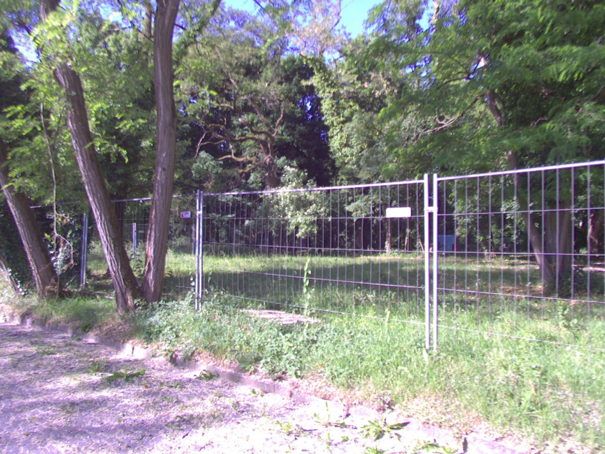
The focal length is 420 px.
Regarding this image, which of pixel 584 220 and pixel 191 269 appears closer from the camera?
pixel 191 269

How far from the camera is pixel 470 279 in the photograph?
11296 millimetres

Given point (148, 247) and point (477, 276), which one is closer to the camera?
point (148, 247)

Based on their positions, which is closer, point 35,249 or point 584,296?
point 35,249

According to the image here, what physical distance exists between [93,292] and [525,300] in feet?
26.8

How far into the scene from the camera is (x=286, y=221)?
24306 mm

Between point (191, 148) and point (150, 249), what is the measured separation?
30.3m

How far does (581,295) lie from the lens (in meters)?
8.38

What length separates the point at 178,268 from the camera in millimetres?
16464

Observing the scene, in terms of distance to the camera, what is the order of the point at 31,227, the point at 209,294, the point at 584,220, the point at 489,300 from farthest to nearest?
the point at 584,220 > the point at 209,294 > the point at 489,300 > the point at 31,227

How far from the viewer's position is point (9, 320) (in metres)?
7.52

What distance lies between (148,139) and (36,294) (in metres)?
4.25

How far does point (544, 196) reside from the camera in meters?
8.30

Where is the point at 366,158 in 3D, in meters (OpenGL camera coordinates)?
(3.55, 3.66, -23.19)

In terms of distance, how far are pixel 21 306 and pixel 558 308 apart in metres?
9.34

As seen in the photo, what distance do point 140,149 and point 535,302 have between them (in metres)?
9.53

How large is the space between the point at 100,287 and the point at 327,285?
5.32 m

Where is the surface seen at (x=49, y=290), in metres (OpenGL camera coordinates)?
(-4.51, -1.10, -7.36)

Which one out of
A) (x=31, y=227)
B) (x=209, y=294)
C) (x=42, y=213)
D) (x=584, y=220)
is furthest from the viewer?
(x=584, y=220)

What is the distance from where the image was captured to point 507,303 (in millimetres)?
7356

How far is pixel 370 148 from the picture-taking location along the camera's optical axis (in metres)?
28.4

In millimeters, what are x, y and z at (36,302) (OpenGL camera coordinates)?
(-4717, -1298, -7301)

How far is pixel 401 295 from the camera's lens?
8.78m
